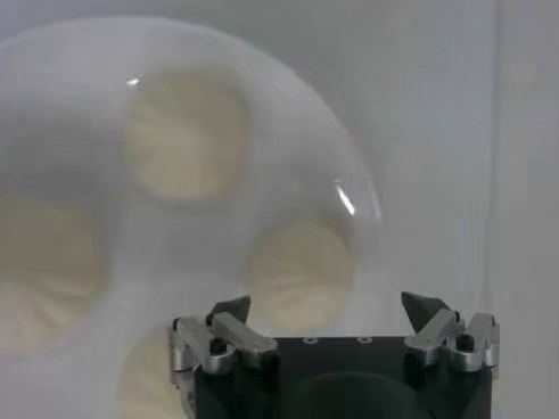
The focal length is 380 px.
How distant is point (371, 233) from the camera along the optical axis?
31.2cm

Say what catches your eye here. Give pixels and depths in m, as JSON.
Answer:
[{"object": "baozi", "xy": [297, 273], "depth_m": 0.292}]

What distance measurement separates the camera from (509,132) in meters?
0.40

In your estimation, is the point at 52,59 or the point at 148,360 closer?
the point at 52,59

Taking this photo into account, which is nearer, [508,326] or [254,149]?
[254,149]

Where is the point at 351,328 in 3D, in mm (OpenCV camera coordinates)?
(60, 100, 309)

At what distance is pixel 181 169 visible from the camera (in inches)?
10.26

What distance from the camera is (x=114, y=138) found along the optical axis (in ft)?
0.80

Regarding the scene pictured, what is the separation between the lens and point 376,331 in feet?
1.05

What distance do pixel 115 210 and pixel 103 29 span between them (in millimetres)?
105

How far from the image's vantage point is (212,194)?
26.9 cm

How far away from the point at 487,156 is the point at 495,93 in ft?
0.23

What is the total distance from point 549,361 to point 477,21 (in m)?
0.40

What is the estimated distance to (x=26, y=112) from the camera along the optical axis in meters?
0.22

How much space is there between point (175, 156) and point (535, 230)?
0.41 meters

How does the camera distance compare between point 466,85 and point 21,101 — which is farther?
point 466,85

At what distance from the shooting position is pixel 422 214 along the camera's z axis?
350 mm

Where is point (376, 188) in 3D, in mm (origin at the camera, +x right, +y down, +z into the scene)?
(86, -19, 329)
